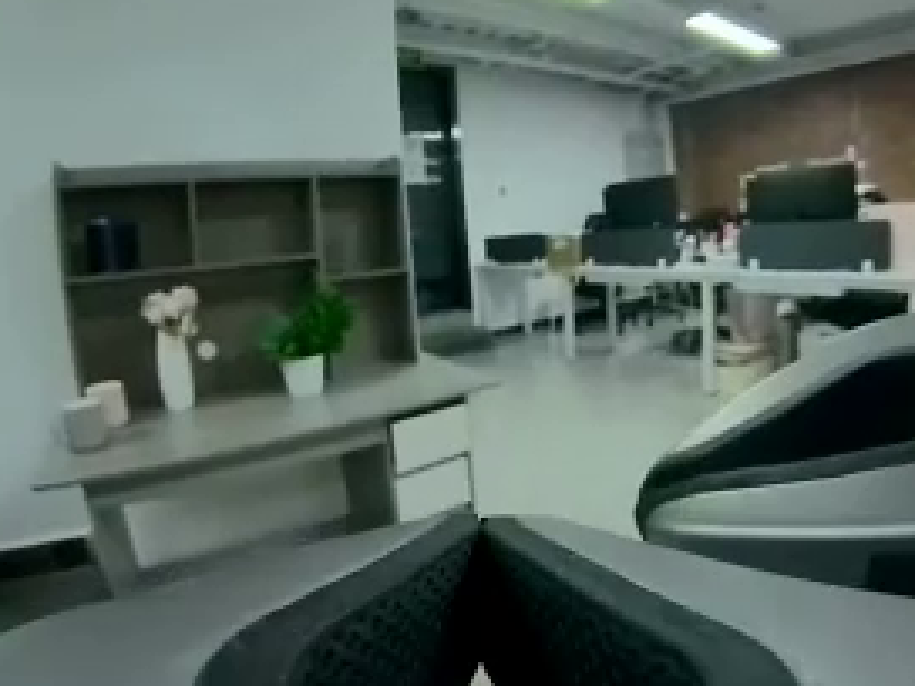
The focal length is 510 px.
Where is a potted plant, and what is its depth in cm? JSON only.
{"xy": [307, 334], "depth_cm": 116.1}
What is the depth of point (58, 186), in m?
0.956
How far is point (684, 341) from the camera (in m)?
3.942
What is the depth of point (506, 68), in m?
4.809
